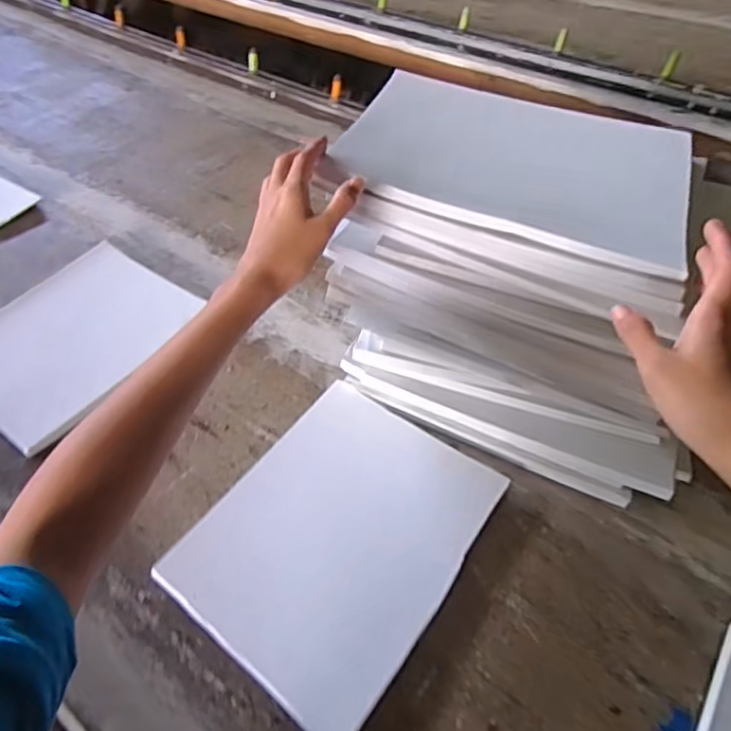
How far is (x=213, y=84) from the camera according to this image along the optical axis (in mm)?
1103

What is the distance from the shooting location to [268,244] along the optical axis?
1.370ft

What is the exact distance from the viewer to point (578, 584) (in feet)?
1.91

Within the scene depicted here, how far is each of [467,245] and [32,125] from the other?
0.90 m

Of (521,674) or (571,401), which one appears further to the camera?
(571,401)

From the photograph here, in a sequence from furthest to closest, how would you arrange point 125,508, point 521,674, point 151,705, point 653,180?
point 653,180
point 521,674
point 151,705
point 125,508

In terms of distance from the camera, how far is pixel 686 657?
556mm

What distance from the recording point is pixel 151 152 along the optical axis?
94.8 centimetres

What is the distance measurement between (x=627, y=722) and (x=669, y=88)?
3.361ft

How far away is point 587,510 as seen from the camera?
628 mm

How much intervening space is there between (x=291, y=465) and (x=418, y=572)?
14.6 cm

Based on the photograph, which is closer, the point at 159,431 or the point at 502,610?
the point at 159,431

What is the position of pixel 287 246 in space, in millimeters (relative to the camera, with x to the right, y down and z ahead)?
(-57, -83, 417)

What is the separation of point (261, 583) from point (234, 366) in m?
0.24

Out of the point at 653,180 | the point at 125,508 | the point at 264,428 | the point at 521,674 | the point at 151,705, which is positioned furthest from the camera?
the point at 264,428

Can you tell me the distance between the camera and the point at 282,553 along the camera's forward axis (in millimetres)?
554

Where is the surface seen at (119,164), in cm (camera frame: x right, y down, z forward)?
(-40.4, -33.1, 92.2)

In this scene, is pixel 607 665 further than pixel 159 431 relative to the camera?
Yes

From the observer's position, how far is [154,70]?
1150 millimetres

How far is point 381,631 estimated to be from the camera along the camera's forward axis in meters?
0.52

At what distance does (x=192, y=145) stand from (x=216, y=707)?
2.682 ft

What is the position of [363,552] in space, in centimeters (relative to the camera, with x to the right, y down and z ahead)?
(-0.9, 16.3, 56.6)

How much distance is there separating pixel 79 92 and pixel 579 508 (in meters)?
1.12
